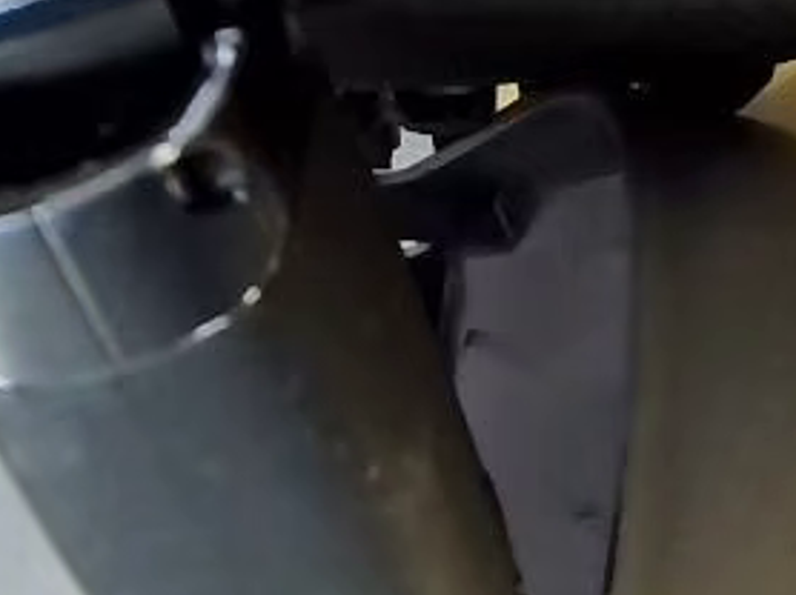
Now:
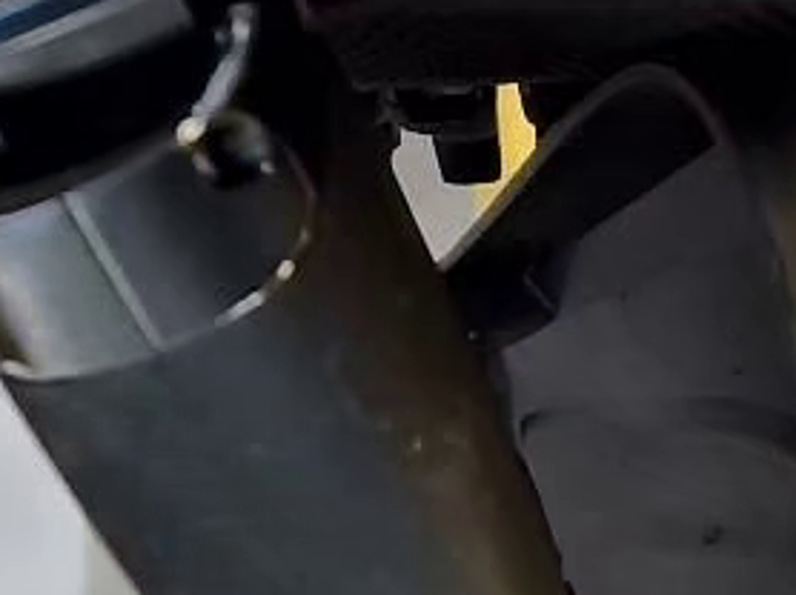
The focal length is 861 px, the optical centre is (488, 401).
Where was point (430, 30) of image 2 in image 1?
on the gripper
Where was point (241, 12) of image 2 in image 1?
on the gripper
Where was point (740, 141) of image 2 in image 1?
moved
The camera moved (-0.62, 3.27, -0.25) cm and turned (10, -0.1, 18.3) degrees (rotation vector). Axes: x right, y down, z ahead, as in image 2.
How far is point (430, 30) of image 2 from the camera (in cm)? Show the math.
Same point in image 1: it moves with the camera, so can't triangulate
Depth ≈ 7.0 cm
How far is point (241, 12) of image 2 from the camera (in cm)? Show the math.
Same point in image 1: it moves with the camera, so can't triangulate
Depth ≈ 5.5 cm
